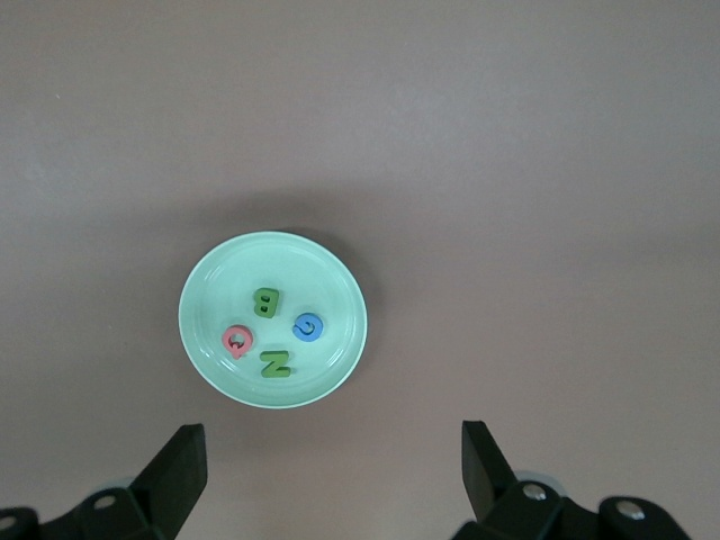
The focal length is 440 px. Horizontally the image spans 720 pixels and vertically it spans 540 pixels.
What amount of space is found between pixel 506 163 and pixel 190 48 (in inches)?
13.15

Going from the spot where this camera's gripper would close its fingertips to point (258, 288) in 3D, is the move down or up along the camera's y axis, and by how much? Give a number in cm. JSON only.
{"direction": "up", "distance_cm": 4.2}

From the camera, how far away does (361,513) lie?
0.55 meters

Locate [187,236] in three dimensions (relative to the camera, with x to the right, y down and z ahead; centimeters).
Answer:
(-18.6, -3.7, 46.1)

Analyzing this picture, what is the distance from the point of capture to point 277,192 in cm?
45.2

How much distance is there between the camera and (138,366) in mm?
495

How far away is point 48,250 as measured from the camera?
18.19 inches

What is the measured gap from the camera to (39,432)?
1.689 ft

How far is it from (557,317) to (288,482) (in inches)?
14.82

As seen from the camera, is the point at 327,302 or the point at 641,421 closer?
the point at 327,302

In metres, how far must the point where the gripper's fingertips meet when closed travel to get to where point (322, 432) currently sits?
0.38

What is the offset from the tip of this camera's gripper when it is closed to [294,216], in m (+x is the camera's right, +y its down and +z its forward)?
(-0.061, -0.118, 0.294)

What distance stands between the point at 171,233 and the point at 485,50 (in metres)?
0.37

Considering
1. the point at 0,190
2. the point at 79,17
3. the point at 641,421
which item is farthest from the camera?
the point at 641,421

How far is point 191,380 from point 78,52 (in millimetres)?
358

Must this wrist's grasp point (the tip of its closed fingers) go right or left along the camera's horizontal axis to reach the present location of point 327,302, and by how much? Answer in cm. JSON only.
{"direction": "left", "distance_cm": 2.7}

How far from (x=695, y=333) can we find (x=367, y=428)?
1.294 feet

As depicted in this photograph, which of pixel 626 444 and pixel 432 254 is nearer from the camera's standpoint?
pixel 432 254

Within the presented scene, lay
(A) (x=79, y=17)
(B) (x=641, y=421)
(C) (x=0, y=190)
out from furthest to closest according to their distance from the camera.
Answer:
(B) (x=641, y=421) > (C) (x=0, y=190) > (A) (x=79, y=17)

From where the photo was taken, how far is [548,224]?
0.46 meters

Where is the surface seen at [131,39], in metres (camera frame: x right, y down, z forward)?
(-0.224, -0.224, 0.417)

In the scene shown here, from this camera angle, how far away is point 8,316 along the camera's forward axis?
479 mm

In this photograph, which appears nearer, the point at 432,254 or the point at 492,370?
the point at 432,254

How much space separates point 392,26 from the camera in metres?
0.42

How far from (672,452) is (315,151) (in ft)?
1.83

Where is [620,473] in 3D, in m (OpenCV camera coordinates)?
(0.321, 0.251, 0.537)

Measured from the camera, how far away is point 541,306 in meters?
0.48
